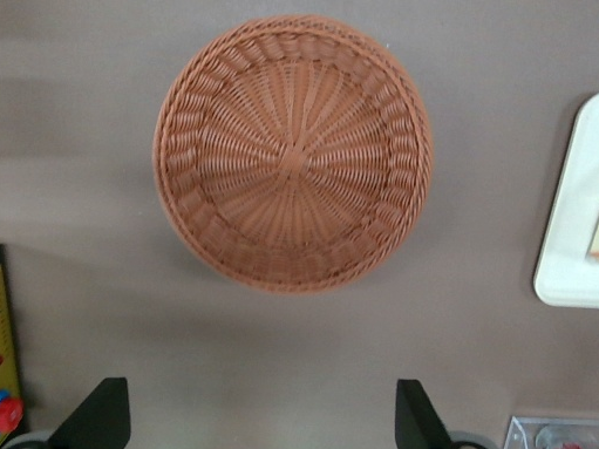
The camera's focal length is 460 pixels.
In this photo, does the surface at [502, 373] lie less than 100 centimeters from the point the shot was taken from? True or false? True.
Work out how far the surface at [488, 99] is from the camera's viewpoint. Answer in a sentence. The surface at [488, 99] sits about 51.9 centimeters away.
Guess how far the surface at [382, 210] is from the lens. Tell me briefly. Approximately 52.6 centimeters.
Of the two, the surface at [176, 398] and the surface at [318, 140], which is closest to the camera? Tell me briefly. Closer: the surface at [318, 140]
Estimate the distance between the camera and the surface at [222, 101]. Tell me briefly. Roughly 50.1 centimeters from the viewpoint.
